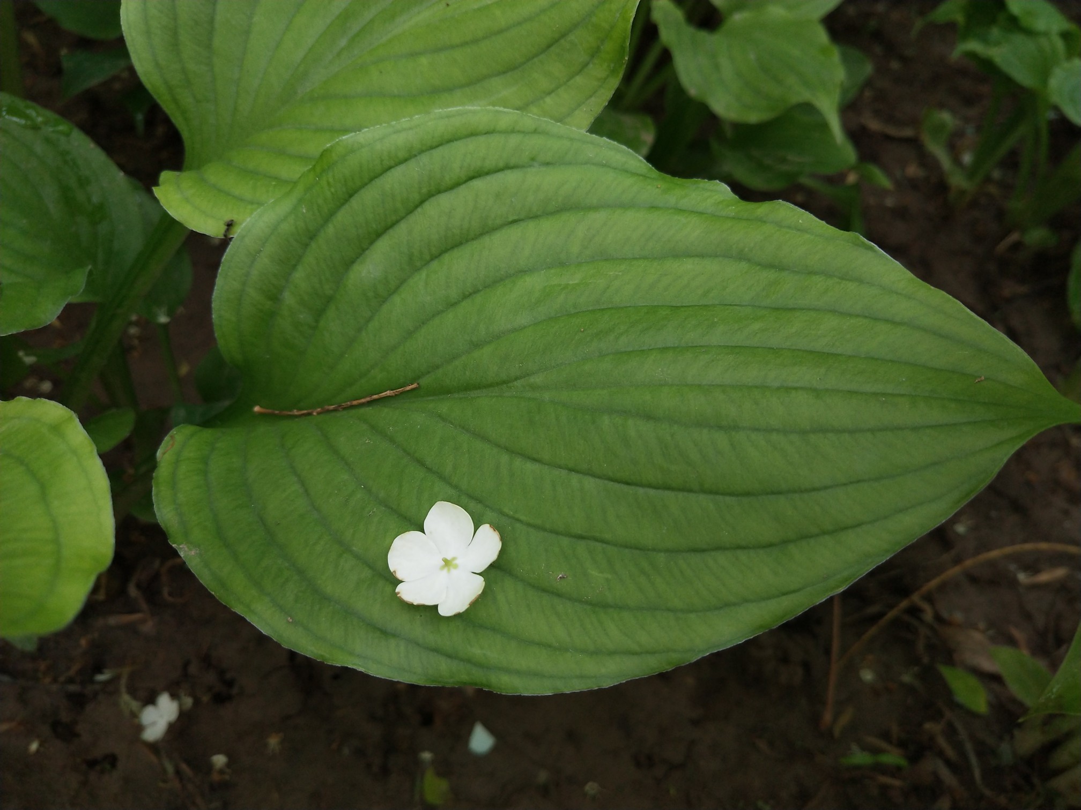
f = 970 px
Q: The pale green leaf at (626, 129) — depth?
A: About 30.8 cm.
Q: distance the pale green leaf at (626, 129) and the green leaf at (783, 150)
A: About 5.6 cm.
